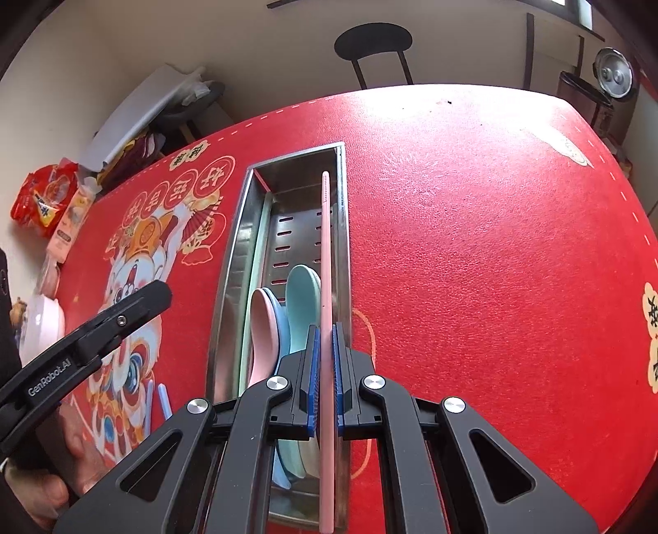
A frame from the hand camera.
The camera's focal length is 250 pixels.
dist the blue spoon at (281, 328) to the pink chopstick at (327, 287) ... 4.9 centimeters.
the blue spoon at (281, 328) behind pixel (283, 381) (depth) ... 8.4 centimeters.
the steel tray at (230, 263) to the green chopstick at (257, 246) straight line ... 4.0 centimeters.
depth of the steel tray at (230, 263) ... 18.2 centimeters.
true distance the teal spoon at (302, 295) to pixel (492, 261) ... 14.5 centimeters.
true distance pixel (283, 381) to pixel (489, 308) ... 14.9 centimeters.
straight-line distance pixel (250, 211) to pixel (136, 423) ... 27.0 centimeters.
